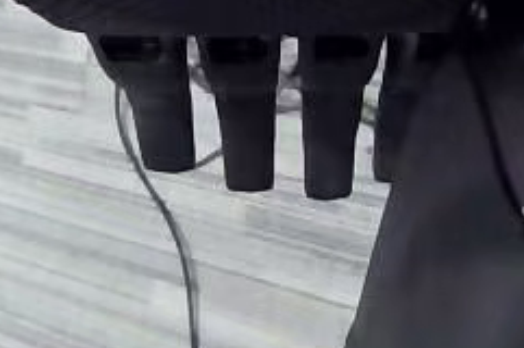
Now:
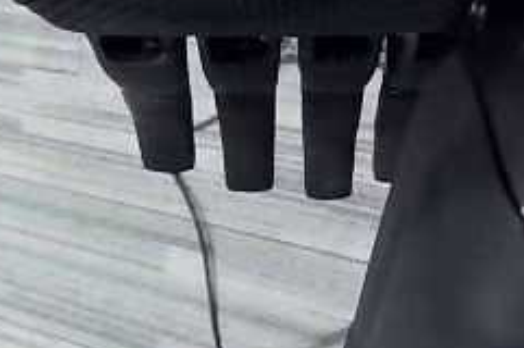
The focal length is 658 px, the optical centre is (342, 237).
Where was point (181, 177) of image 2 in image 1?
[171, 214]
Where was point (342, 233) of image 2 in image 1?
[323, 277]
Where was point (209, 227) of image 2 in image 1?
[195, 264]
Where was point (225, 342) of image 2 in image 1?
out of view
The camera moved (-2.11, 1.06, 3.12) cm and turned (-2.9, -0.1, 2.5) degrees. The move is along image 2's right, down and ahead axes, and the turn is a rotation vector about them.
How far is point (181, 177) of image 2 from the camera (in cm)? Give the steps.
In image 1: (171, 214)
Lens distortion: small
Corrected for the turn = (171, 214) rotated by (2.9, 0.1, -2.5) degrees = (170, 188)
Disparity in x = 170 - 181 = -11 px
Pixels from centre = 170 - 342 = -172 px
Depth = (focal length * move right - pixels from centre * move ahead) / disparity = (658 * (-2.11) - (-172) * 3.12) / (-11) = (-1388.38 - (-536.64)) / (-11) = -851.74 / (-11) = 77.4 cm
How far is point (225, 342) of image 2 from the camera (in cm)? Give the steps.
In image 1: out of view, so can't triangulate
Estimated depth: about 76.9 cm
